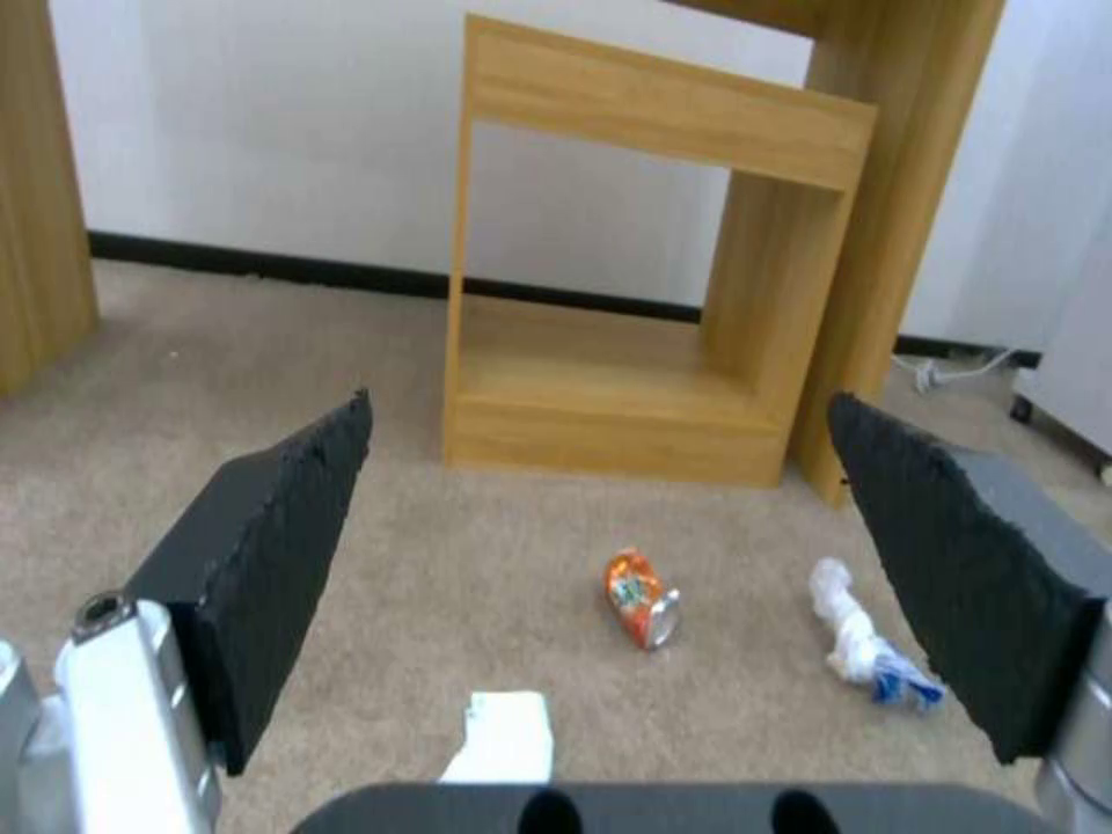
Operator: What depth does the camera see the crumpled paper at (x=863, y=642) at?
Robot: From the look of it, the crumpled paper at (x=863, y=642) is 0.656 m from the camera.
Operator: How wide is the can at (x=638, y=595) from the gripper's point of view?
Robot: The estimated width of the can at (x=638, y=595) is 0.065 m.
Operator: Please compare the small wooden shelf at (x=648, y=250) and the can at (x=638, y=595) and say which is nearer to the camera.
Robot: Of the small wooden shelf at (x=648, y=250) and the can at (x=638, y=595), nearest the camera position is the can.
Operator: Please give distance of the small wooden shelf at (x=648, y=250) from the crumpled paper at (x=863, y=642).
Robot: The distance of the small wooden shelf at (x=648, y=250) from the crumpled paper at (x=863, y=642) is about 0.924 m.
